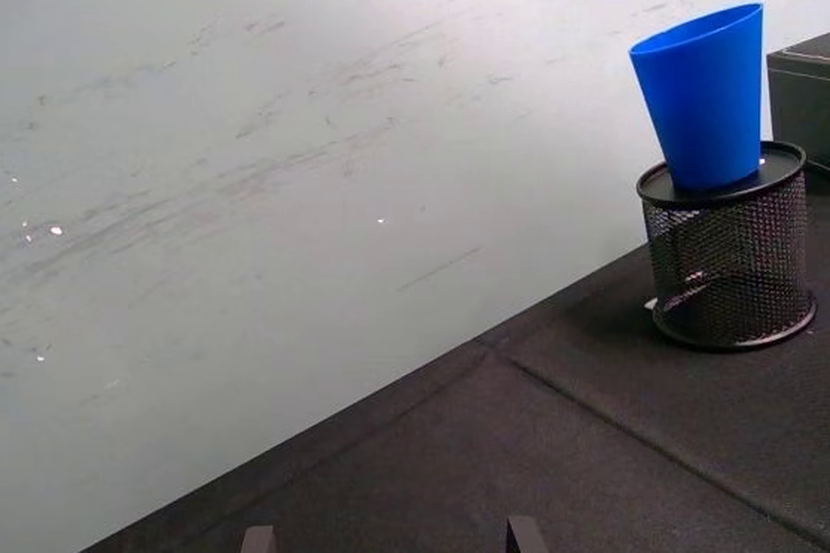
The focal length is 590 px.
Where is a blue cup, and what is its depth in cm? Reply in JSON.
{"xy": [707, 95], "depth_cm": 29.9}
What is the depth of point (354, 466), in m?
0.388
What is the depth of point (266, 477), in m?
0.413
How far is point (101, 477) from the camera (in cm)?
70.5
